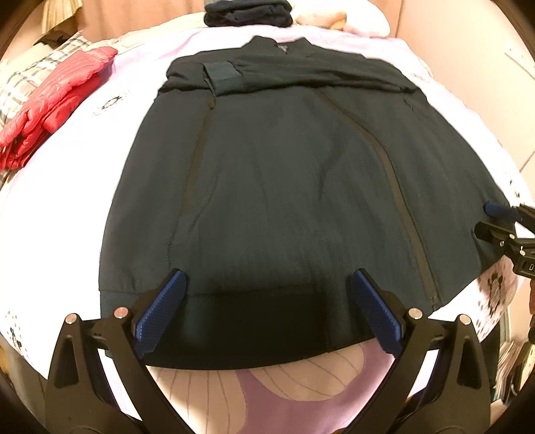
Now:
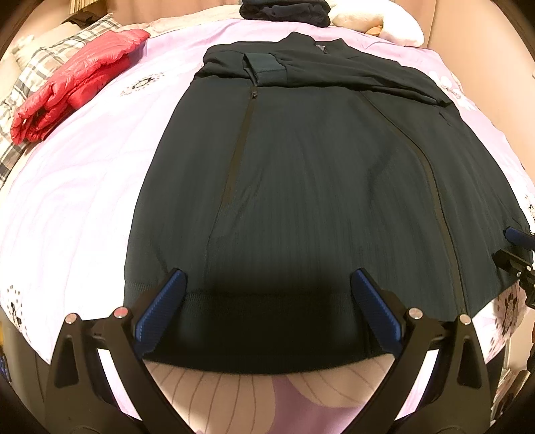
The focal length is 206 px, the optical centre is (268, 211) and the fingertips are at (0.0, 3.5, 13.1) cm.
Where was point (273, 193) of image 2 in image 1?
[225, 197]
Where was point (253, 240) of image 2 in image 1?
[207, 243]
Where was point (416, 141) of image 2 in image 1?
[372, 131]
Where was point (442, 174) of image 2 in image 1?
[401, 160]
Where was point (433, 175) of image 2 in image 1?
[391, 163]
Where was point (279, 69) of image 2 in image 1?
[236, 77]
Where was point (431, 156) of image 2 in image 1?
[388, 144]
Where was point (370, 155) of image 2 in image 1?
[324, 150]
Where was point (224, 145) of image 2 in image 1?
[182, 158]
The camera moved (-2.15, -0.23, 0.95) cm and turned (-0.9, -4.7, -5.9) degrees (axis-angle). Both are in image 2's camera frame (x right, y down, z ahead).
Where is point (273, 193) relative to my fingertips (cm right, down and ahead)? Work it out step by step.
Same point in image 1: (225, 197)
Lens distortion: small
Without the rotation = (225, 197) rotated by (0.9, 4.7, 5.9) degrees = (244, 191)
Parallax in x = 244 - 273 = -29 px
Pixels from centre = 244 - 268 = -24 px
Depth = (focal length * move right - pixels from centre * move ahead) / parallax = (206 * (-2.15) - (-24) * 0.95) / (-29) = (-442.9 - (-22.8)) / (-29) = -420.1 / (-29) = 14.5 cm
Right of the camera = (x - centre x) * depth / focal length = (273 - 268) * 14.5 / 206 = 0.4 cm
Down from the camera = (y - centre y) * depth / focal length = (193 - 211) * 14.5 / 206 = -1.3 cm
From the fingertips = (right, down, depth) - fingertips = (0.4, -1.3, 14.5) - (0.0, 3.5, 13.1) = (0.4, -4.8, 1.4) cm
Would the fingertips close on that exact spot? no
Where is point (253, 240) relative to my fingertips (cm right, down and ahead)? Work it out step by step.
Same point in image 1: (207, 243)
Lens distortion: small
Without the rotation = (207, 243) rotated by (0.9, 4.7, 5.9) degrees = (222, 234)
Parallax in x = 222 - 253 = -31 px
Pixels from centre = 222 - 268 = -46 px
Depth = (focal length * move right - pixels from centre * move ahead) / parallax = (206 * (-2.15) - (-46) * 0.95) / (-31) = (-442.9 - (-43.7)) / (-31) = -399.2 / (-31) = 12.9 cm
Right of the camera = (x - centre x) * depth / focal length = (253 - 268) * 12.9 / 206 = -0.9 cm
Down from the camera = (y - centre y) * depth / focal length = (240 - 211) * 12.9 / 206 = 1.8 cm
From the fingertips = (right, down, depth) - fingertips = (-0.9, 1.8, 12.9) - (0.0, 3.5, 13.1) = (-0.9, -1.7, -0.2) cm
Would the fingertips close on that exact spot? maybe
